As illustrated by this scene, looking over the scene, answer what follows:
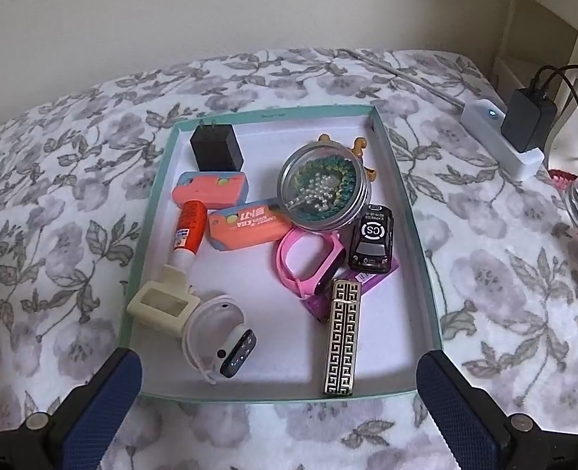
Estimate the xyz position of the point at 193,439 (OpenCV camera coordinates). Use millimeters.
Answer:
(-68, 147, 200)

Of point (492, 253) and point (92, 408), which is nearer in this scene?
point (92, 408)

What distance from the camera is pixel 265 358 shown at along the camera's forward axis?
0.233 metres

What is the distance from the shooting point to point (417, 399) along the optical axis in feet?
0.678

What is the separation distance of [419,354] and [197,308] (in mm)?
170

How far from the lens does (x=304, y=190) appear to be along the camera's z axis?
25.7 cm

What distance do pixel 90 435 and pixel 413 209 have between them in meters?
0.303

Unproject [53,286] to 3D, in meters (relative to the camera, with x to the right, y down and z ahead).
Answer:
(-0.247, 0.050, 0.283)

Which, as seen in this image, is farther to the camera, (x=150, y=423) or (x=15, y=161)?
(x=15, y=161)

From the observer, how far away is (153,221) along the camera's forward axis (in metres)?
0.293

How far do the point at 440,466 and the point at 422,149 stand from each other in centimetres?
31.3

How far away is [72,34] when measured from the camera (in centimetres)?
44.8

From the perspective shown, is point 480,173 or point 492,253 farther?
point 480,173

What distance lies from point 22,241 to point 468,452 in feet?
1.531

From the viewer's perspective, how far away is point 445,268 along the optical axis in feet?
0.867

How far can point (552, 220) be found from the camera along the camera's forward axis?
0.283 metres

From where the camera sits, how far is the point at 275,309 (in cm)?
25.3

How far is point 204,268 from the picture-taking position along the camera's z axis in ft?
0.916

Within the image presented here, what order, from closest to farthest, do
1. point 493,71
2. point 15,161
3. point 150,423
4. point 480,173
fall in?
point 150,423 < point 480,173 < point 15,161 < point 493,71

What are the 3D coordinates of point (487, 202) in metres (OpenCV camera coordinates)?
(0.207, -0.036, 0.301)

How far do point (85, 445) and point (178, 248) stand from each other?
21.9 centimetres

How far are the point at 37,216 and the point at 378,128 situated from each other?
434 millimetres

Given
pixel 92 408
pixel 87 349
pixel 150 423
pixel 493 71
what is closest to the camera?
pixel 92 408
